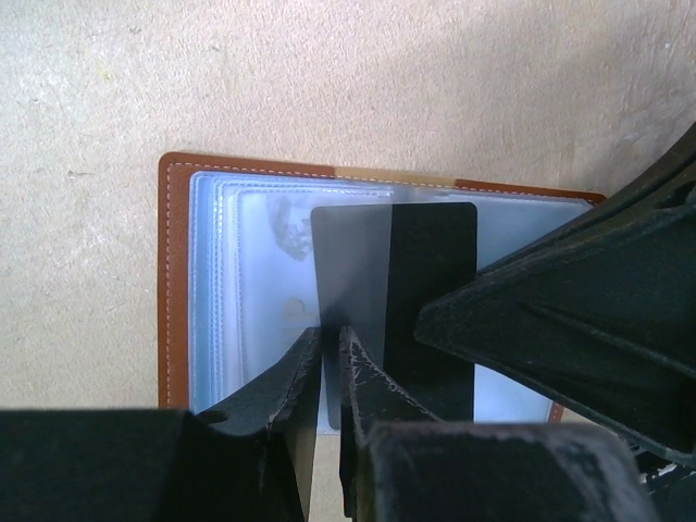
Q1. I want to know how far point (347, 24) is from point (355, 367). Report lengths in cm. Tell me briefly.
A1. Just about 11.2 centimeters.

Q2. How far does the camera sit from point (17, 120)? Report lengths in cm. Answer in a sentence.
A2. That's 13.3 centimeters.

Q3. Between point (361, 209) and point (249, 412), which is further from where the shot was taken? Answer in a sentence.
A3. I think point (361, 209).

